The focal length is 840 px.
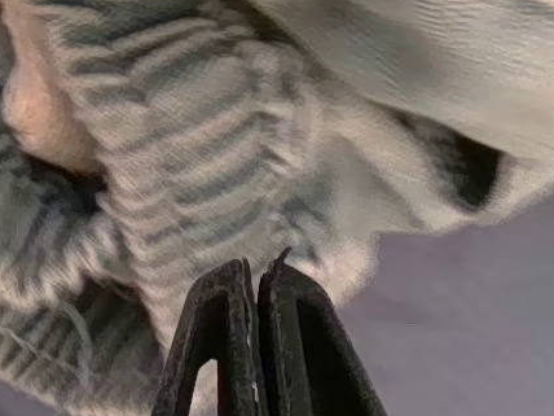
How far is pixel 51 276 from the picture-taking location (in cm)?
16.0

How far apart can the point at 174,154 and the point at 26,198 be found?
0.03 meters

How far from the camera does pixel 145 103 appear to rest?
148 millimetres

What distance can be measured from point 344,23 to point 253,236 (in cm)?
4.1

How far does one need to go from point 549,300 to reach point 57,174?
21.0 cm

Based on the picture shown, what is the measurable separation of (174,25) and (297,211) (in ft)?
0.15

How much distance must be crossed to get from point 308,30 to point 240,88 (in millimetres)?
16

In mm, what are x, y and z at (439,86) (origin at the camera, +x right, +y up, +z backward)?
(29, 21, -161)

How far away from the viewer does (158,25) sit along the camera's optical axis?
0.496 feet

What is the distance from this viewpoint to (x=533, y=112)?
16.8 cm

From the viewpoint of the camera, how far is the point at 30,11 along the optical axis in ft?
0.48

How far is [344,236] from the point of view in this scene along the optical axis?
18.8cm

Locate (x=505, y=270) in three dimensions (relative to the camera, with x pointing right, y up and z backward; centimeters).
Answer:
(7.8, -2.2, -30.5)

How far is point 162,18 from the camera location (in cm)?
15.2

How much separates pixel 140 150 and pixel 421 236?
156 mm

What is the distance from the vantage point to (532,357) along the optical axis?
315mm

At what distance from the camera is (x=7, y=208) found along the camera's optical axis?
15.8cm

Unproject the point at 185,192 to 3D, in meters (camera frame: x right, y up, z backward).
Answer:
(-0.017, 0.003, -0.155)
